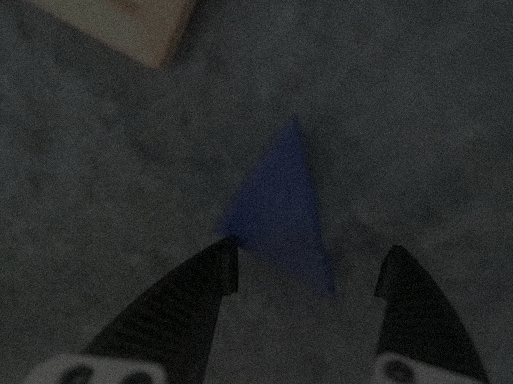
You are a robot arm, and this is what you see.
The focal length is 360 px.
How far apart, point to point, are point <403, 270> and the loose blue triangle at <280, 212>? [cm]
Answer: I'd say 4.1cm.
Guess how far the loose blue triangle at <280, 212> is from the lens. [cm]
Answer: About 11.7cm.
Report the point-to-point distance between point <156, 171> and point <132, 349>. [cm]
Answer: Around 5.9cm, point to point.
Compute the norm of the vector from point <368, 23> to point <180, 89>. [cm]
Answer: Best guess: 5.6cm.
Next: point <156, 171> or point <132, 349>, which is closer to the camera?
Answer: Going with point <132, 349>.
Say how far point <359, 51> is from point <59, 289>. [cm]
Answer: It comes to 14.1cm.
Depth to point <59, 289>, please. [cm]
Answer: Roughly 14.6cm.
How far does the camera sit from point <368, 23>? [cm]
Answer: I'd say 9.6cm.
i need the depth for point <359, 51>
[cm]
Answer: Depth: 9.9cm.
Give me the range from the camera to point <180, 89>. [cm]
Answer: The depth is 10.9cm.
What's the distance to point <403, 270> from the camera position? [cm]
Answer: Estimated at 11.0cm.
